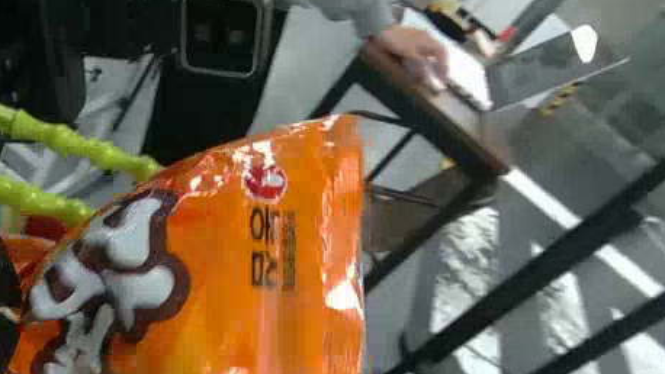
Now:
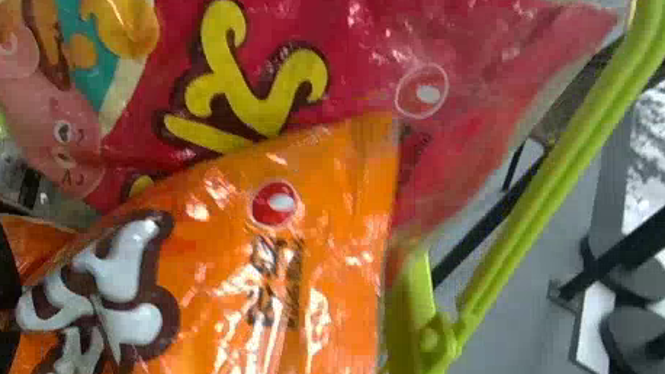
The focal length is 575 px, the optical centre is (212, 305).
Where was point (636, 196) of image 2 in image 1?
[442, 299]
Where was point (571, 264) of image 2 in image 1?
[391, 356]
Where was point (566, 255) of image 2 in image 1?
[388, 349]
